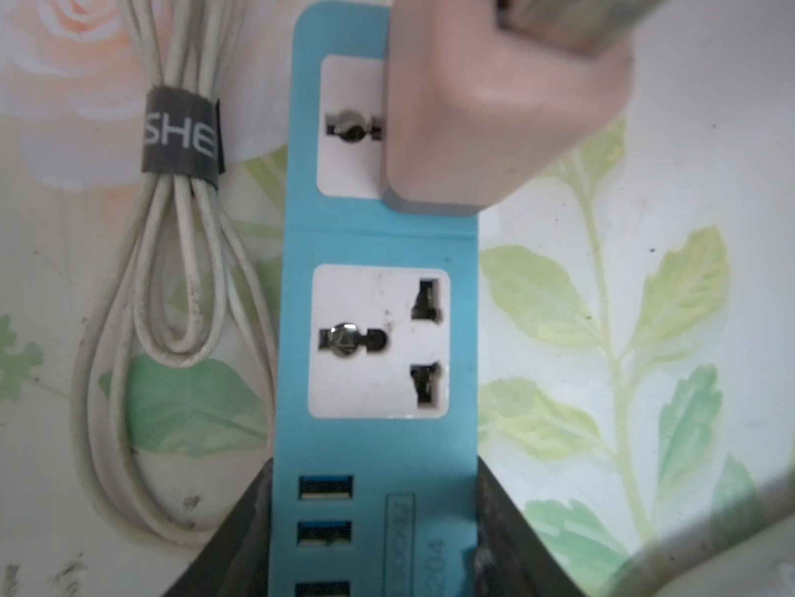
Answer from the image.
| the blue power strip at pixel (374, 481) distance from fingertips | 0.8 inches |
